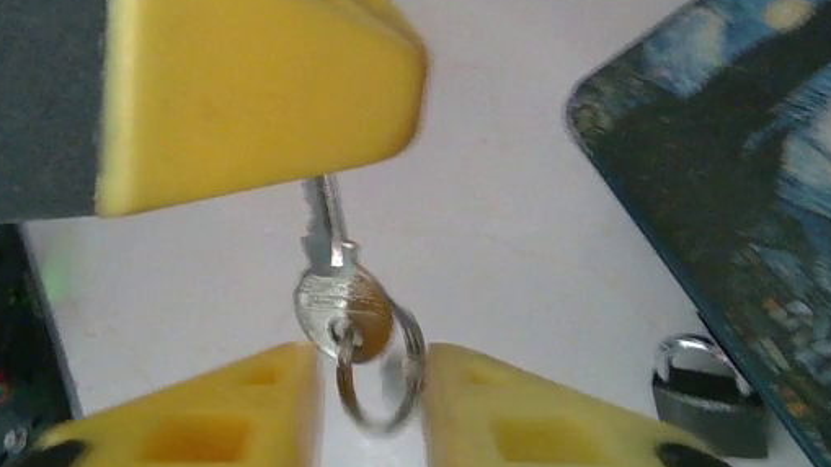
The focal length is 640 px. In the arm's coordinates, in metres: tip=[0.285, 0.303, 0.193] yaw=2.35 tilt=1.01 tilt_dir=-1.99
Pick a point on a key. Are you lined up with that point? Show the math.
Key: pixel (342, 299)
Where the gripper would land if lowered straight down: (374, 375)
Gap right in the image ≈ 0.000 m
Gap up in the image ≈ 0.010 m
Image right, in the arm's axes = (cos(yaw), sin(yaw)) = (cos(2.35), sin(2.35)) = (-0.703, 0.711)
Image up, in the arm's axes = (-sin(yaw), cos(yaw)) = (-0.711, -0.703)
Move = gap right × image right + gap up × image up = 0.000 × (-0.703, 0.711) + 0.010 × (-0.711, -0.703) = (-0.007, -0.007) m
New position = tip + move = (0.285, 0.303) + (-0.007, -0.007) = (0.278, 0.296) m
Distance to move = √((-0.007)² + (-0.007)²) = 0.010 m
Lined up (within 0.02 m)? 0.010 < 0.02, so yes
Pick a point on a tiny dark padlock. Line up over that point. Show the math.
Tiny dark padlock: pixel (719, 407)
Where the gripper would land if lowered straight down: (374, 375)
Gap right in the image ≈ 0.035 m
Gap up in the image ≈ 0.003 m
Image right, in the arm's axes = (cos(yaw), sin(yaw)) = (cos(2.35), sin(2.35)) = (-0.703, 0.711)
Image up, in the arm's axes = (-sin(yaw), cos(yaw)) = (-0.711, -0.703)
Move = gap right × image right + gap up × image up = 0.035 × (-0.703, 0.711) + 0.003 × (-0.711, -0.703) = (-0.027, 0.023) m
New position = tip + move = (0.285, 0.303) + (-0.027, 0.023) = (0.258, 0.326) m
Distance to move = √((-0.027)² + 0.023²) = 0.035 m
Already lined up (within 0.02 m)? 0.035 ≥ 0.02, so no
